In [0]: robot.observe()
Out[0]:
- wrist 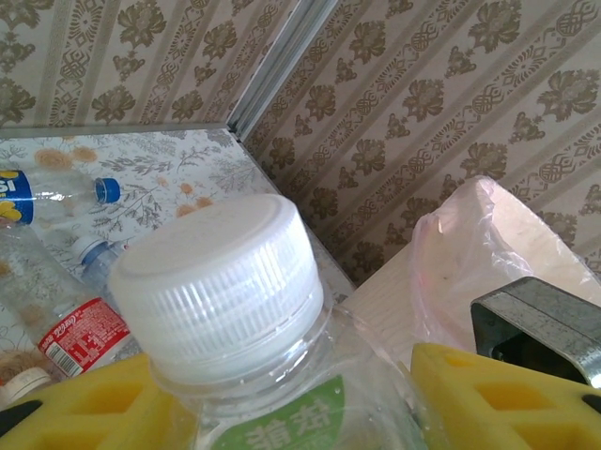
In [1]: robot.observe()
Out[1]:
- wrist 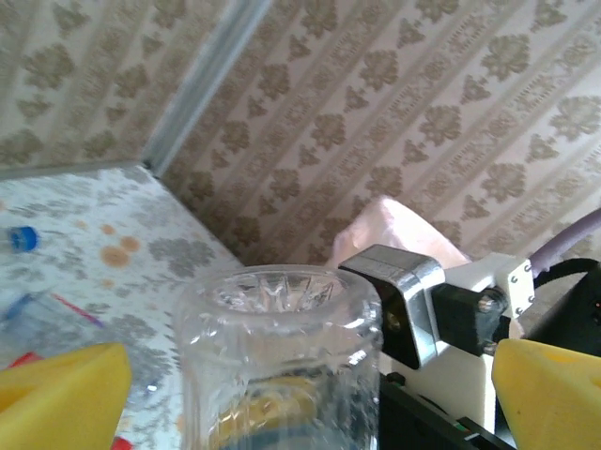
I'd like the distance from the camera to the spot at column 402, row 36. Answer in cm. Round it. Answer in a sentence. Relative to the camera, the spot at column 402, row 36 sits at a depth of 60 centimetres.
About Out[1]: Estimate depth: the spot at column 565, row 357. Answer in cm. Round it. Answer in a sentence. Looking through the camera, the spot at column 565, row 357 is about 8 centimetres away.
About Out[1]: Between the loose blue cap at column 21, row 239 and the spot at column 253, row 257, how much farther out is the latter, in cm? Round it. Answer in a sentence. Subtracting the depth of the loose blue cap at column 21, row 239 from that of the spot at column 253, row 257 gives 39 centimetres.
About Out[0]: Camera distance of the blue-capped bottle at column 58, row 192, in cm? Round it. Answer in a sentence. Measured from the camera, the blue-capped bottle at column 58, row 192 is 38 centimetres away.
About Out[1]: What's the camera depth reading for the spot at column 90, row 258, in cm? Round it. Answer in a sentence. Along the camera's viewing axis, the spot at column 90, row 258 is 50 centimetres out.
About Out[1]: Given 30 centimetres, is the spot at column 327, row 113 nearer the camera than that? No.
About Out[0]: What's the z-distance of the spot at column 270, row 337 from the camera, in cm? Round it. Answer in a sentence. The depth of the spot at column 270, row 337 is 6 centimetres.
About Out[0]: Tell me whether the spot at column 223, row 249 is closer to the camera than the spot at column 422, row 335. Yes.
